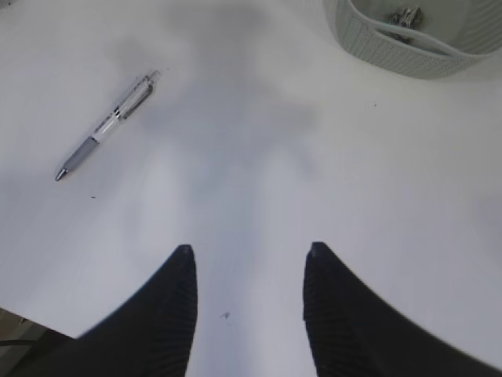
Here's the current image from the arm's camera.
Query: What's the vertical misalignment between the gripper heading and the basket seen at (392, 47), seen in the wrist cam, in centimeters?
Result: up by 3.3
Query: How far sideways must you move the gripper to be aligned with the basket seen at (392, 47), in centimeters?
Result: right by 13.1
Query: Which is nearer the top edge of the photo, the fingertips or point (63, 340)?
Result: the fingertips
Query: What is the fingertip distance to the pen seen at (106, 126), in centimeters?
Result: 31.9
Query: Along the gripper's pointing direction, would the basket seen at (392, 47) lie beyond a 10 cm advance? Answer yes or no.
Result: yes
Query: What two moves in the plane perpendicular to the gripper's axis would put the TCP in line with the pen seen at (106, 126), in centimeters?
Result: left by 14.0 / down by 4.7
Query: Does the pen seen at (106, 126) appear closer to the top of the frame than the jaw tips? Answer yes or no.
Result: yes
